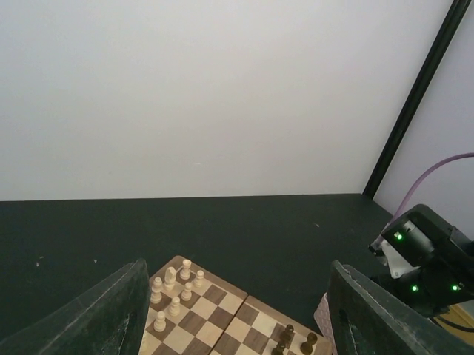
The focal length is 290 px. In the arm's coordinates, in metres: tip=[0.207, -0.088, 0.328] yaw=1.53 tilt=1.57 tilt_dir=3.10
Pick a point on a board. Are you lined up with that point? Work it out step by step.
Board: pixel (223, 317)
Going straight down, the gripper lands: below the image
Offset right in the image: about 0.038 m
Offset up in the image: about 0.222 m
Image right, in the arm's axes = (cos(yaw), sin(yaw)) = (cos(1.53), sin(1.53)) = (0.041, 0.999)
Image up, in the arm's axes = (-sin(yaw), cos(yaw)) = (-0.999, 0.041)
Move = offset right * image right + offset up * image up = 0.038 * (0.041, 0.999) + 0.222 * (-0.999, 0.041) = (-0.220, 0.047) m
Goal = tip + move = (0.207, -0.088) + (-0.220, 0.047) = (-0.013, -0.041) m
Distance to move = sqrt((-0.220)^2 + 0.047^2) = 0.225 m
Lined up (within 0.02 m)? 0.225 >= 0.02, so no
